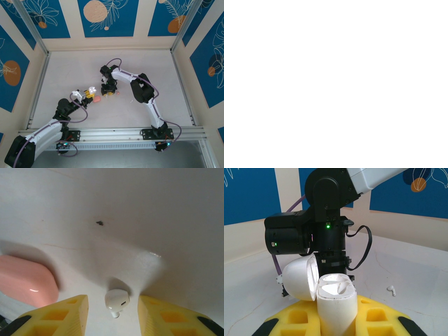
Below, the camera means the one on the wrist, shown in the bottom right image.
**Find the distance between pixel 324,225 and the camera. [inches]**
8.4 inches

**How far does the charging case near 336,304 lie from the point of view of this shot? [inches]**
2.3 inches

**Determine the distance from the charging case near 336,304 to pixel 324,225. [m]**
0.168 metres

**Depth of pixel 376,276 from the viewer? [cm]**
42.5 centimetres

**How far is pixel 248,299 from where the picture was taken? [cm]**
33.7 centimetres

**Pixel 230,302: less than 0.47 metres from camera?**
Yep

